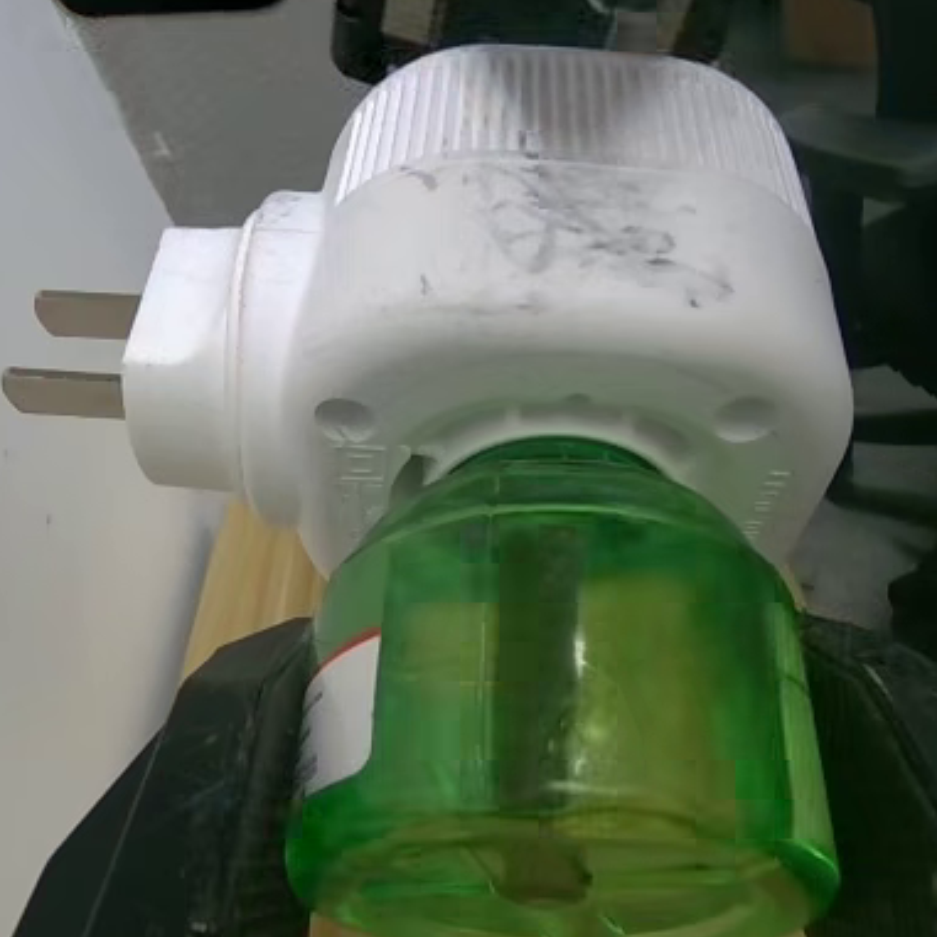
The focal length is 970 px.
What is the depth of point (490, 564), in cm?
6.8
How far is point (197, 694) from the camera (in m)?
0.075
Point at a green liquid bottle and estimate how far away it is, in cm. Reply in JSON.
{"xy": [559, 739], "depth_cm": 6.2}
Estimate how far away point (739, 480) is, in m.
0.089
